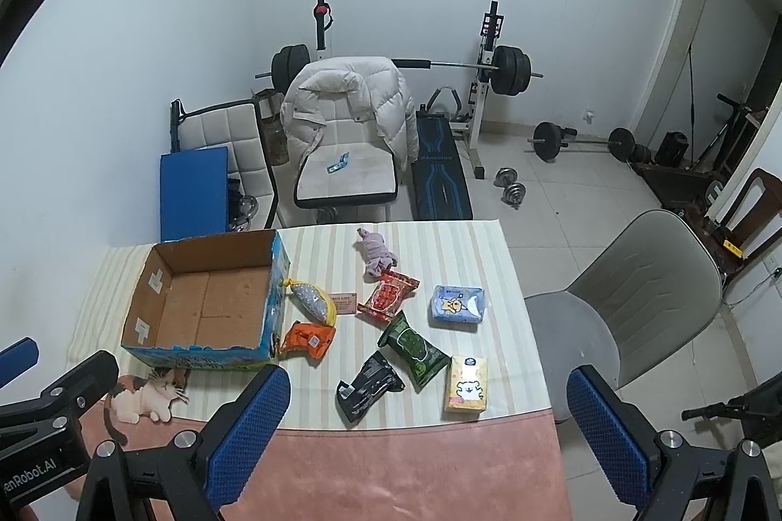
Input: Would you be wrong to say the empty cardboard box near [207, 304] is in neither the centre nor the right of the picture?
Output: no
Input: Which half of the photo could you skip when looking for the part of the empty cardboard box near [207, 304], left or right?
Output: right
